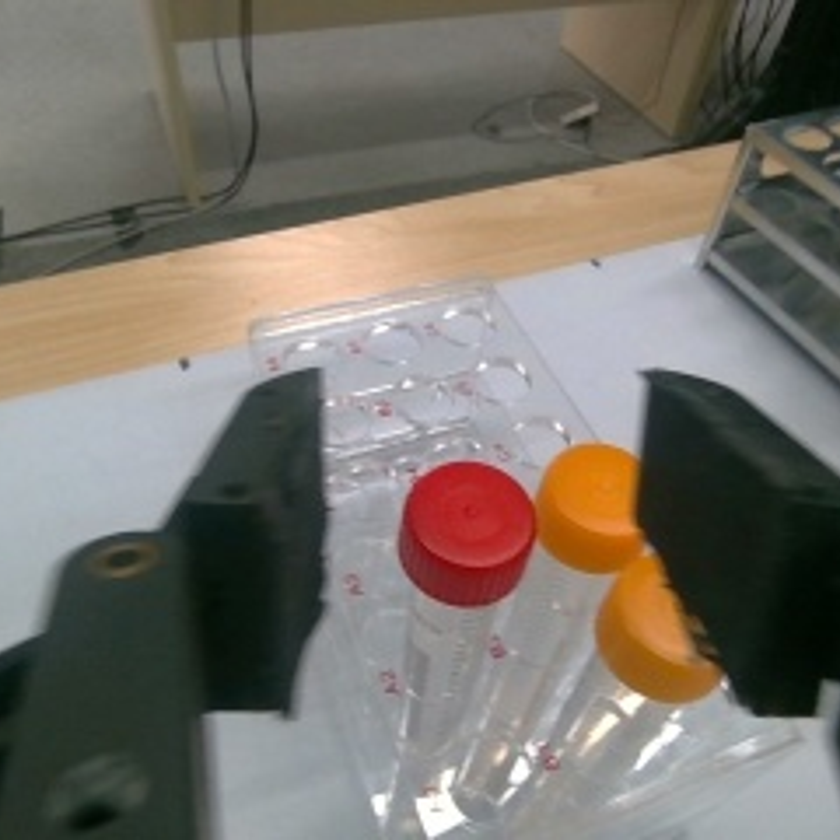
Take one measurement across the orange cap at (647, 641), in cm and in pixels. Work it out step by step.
Real span ≈ 2.0 cm
Edges: (616, 584), (682, 703)
Apparent span = sqrt((682 - 616)^2 + (703 - 584)^2) = 136 px
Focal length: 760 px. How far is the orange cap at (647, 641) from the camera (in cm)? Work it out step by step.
Depth = focal length * real span / apparent span = 760 * 2.0 / 136 = 11.2 cm
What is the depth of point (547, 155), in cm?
180.1
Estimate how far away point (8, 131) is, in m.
1.76
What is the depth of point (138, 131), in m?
1.79
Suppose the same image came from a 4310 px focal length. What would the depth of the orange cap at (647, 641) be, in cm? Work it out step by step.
Depth = focal length * real span / apparent span = 4310 * 2.0 / 136 = 63.4 cm
